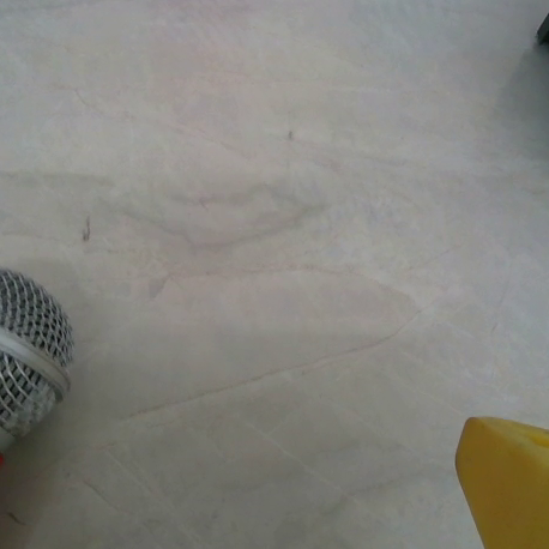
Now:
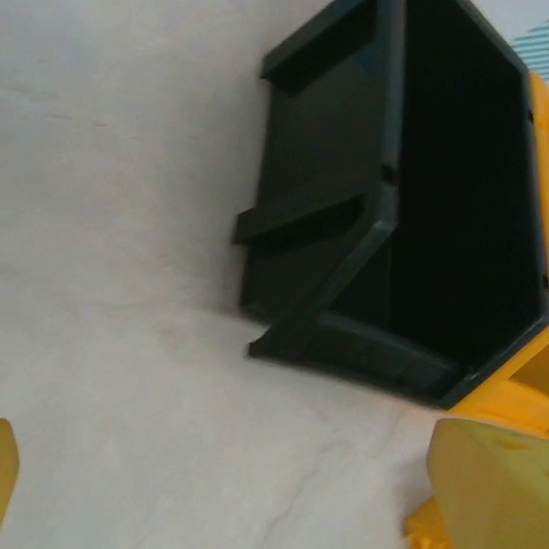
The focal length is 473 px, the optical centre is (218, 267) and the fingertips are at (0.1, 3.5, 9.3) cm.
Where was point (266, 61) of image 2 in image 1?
[538, 36]
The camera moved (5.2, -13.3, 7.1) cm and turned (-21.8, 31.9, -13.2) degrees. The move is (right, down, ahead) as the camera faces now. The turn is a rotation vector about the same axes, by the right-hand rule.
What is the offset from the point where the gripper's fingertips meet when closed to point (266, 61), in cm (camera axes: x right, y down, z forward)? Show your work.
Match in image 1: (538, 36)
Lens distortion: small
Without the rotation = (538, 36) rotated by (21.8, -31.9, 13.2) degrees = (331, -95)
Disparity in y = -95 - 61 = -156 px
Pixels from centre = -95 - 267 = -362 px
Depth = (focal length × move down - pixels from centre × move ahead) / disparity = (473 × (-13.3) - (-362) × 7.1) / (-156) = (-6290.9 - (-2570.2)) / (-156) = -3720.7 / (-156) = 23.9 cm
Right of the camera = (x - centre x) × depth / focal length = (266 - 218) × 23.9 / 473 = 2.4 cm
Down from the camera = (y - centre y) × depth / focal length = (61 - 267) × 23.9 / 473 = -10.4 cm
Offset = (right, down, depth) - fingertips = (2.4, -10.4, 23.9) - (0.1, 3.5, 9.3) = (2.3, -13.9, 14.6) cm
Would the fingertips close on that exact spot? no
